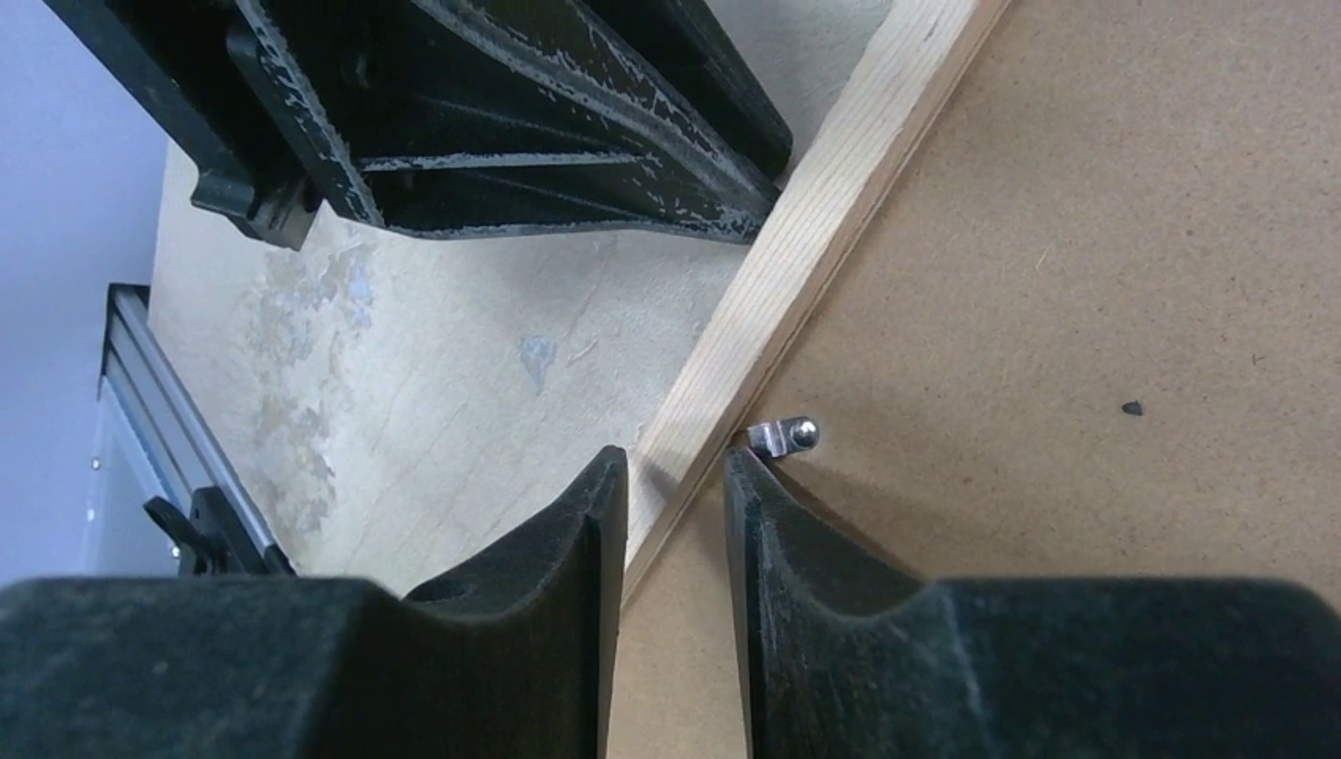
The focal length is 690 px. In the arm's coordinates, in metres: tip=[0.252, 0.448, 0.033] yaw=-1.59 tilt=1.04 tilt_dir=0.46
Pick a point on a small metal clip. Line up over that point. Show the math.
Small metal clip: at (780, 438)
Going straight down, the gripper lands at: (686, 459)
Offset right in the image ≈ 0.018 m
Offset up in the image ≈ 0.004 m
Image right, in the arm's axes = (cos(yaw), sin(yaw)) = (cos(-1.59), sin(-1.59)) = (-0.019, -1.000)
Image up, in the arm's axes = (-sin(yaw), cos(yaw)) = (1.000, -0.019)
Move = offset right · image right + offset up · image up = 0.018 · (-0.019, -1.000) + 0.004 · (1.000, -0.019) = (0.004, -0.018) m
Target = tip + move = (0.252, 0.448) + (0.004, -0.018) = (0.256, 0.430) m
Distance to move = √(0.004² + (-0.018)²) = 0.018 m
Lined up already (within 0.02 m)? 0.018 < 0.02, so yes
